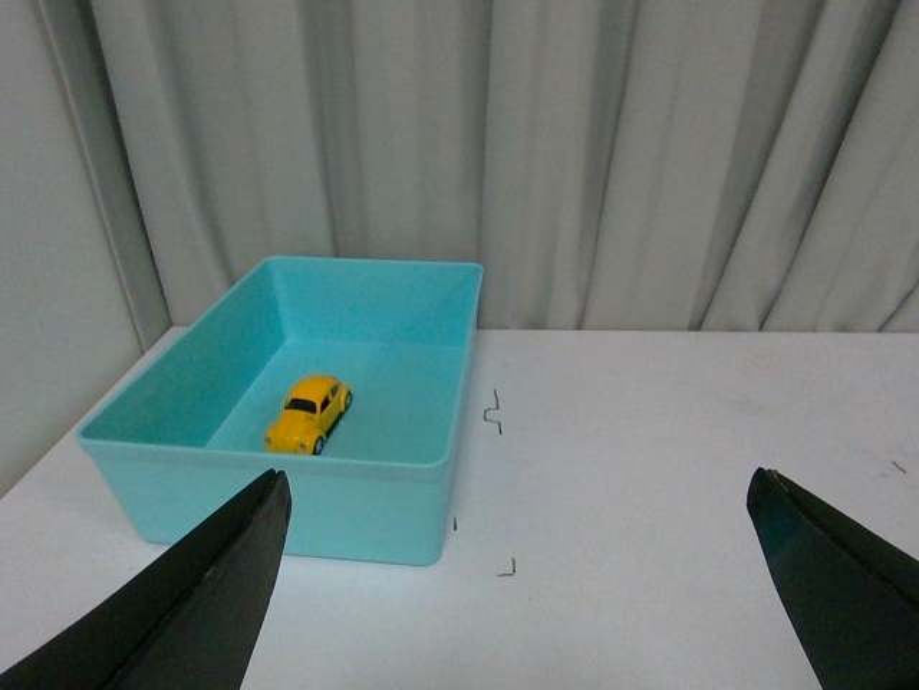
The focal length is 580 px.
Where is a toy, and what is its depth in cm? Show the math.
Pixel: (318, 401)
Opposite edges: (285, 403), (330, 432)
Span in the image = √((330 - 285)² + (432 - 403)²) = 54 px
Real span ≈ 4.5 cm
Distance from the camera = focal length · real span / span in the image = 580 · 4.5 / 54 = 48.3 cm
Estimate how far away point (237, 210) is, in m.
0.59
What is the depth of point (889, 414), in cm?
56.7
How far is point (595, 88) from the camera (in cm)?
52.4
